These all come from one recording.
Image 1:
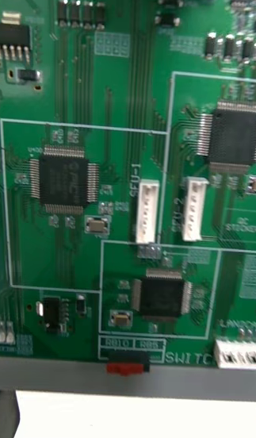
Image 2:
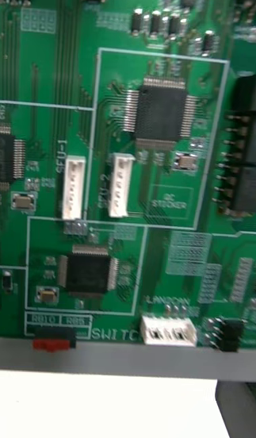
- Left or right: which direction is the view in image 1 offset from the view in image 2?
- Left.
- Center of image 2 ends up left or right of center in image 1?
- Right.
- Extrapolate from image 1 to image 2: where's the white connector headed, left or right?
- Left.
